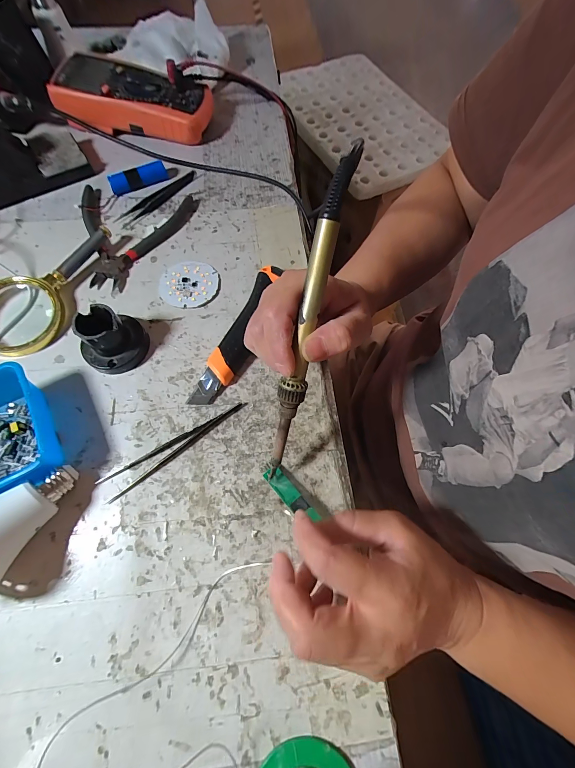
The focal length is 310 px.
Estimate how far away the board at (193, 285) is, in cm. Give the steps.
Opposite edges: (159, 285), (220, 285)
Actual span across the view ≈ 6.4 cm
Apparent span = 220 − 159 = 61 px
Depth = focal length × actual span ÷ apparent span = 310 × 6.4 ÷ 61 = 32.5 cm
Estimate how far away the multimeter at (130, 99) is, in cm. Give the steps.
Opposite edges: (50, 79), (209, 123)
Actual span across the view ≈ 21.0 cm
Apparent span = √((209 − 50)² + (123 − 79)²) = 165 px
Depth = focal length × actual span ÷ apparent span = 310 × 21.0 ÷ 165 = 39.5 cm
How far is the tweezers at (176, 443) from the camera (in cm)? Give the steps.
Opposite edges: (107, 502), (246, 403)
Actual span across the view ≈ 14.4 cm
Apparent span = √((246 − 107)² + (502 − 403)²) = 171 px
Depth = focal length × actual span ÷ apparent span = 310 × 14.4 ÷ 171 = 26.1 cm
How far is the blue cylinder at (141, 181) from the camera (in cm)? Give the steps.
Opposite edges: (110, 187), (166, 168)
Actual span across the view ≈ 6.9 cm
Apparent span = √((166 − 110)² + (187 − 168)²) = 59 px
Depth = focal length × actual span ÷ apparent span = 310 × 6.9 ÷ 59 = 36.3 cm
